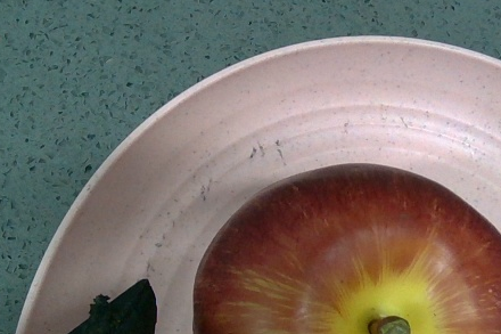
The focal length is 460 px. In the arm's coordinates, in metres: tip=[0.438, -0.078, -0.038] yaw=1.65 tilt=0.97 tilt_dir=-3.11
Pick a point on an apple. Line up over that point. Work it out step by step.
Apple: pixel (366, 309)
Spot straight below the gripper: (344, 298)
Offset right in the image ≈ 0.000 m
Offset up in the image ≈ -0.007 m
Image right, in the arm's axes = (cos(yaw), sin(yaw)) = (cos(1.65), sin(1.65)) = (-0.079, 0.997)
Image up, in the arm's axes = (-sin(yaw), cos(yaw)) = (-0.997, -0.079)
Move = offset right × image right + offset up × image up = 0.000 × (-0.079, 0.997) + (-0.007) × (-0.997, -0.079) = (0.007, 0.001) m
New position = tip + move = (0.438, -0.078) + (0.007, 0.001) = (0.445, -0.077) m
Length of the move = √(0.007² + 0.001²) = 0.007 m
Lined up to begin with (within 0.02 m)? 0.007 < 0.02, so yes
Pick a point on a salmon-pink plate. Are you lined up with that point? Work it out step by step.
Salmon-pink plate: pixel (448, 113)
Spot straight below the gripper: (344, 298)
Offset right in the image ≈ 0.047 m
Offset up in the image ≈ 0.079 m
Image right, in the arm's axes = (cos(yaw), sin(yaw)) = (cos(1.65), sin(1.65)) = (-0.079, 0.997)
Image up, in the arm's axes = (-sin(yaw), cos(yaw)) = (-0.997, -0.079)
Move = offset right × image right + offset up × image up = 0.047 × (-0.079, 0.997) + 0.079 × (-0.997, -0.079) = (-0.082, 0.041) m
New position = tip + move = (0.438, -0.078) + (-0.082, 0.041) = (0.356, -0.037) m
Length of the move = √((-0.082)² + 0.041²) = 0.092 m
Lined up (within 0.02 m)? 0.092 ≥ 0.02, so no
